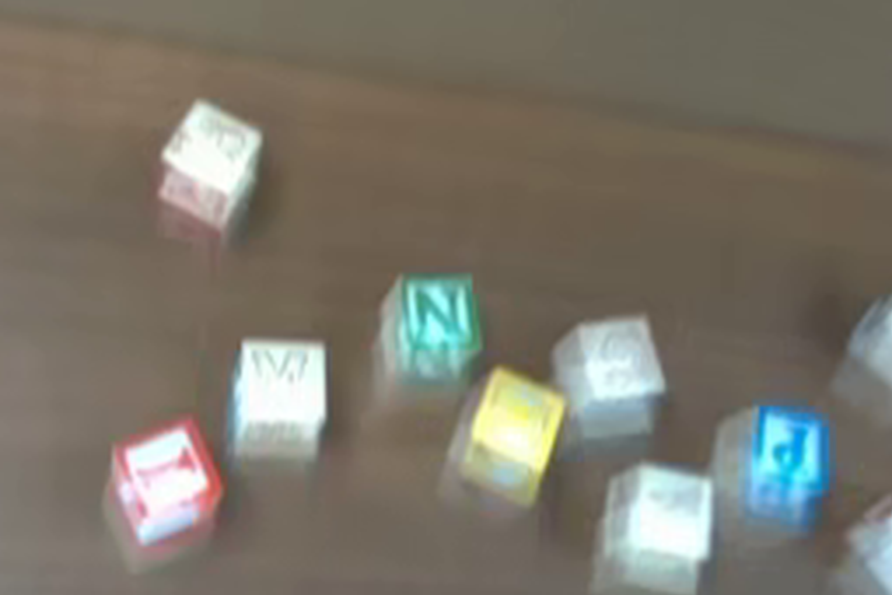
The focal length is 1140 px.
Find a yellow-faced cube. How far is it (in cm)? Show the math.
Pixel: (508, 435)
Edge pixels: (469, 420), (551, 450)
Span in pixels = √((551 − 469)² + (450 − 420)²) = 87 px
Real span ≈ 3.2 cm
Distance from the camera = focal length × real span / span in pixels = 1140 × 3.2 / 87 = 41.9 cm
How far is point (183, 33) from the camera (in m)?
0.48
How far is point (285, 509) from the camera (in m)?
0.42
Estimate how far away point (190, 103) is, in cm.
48.2
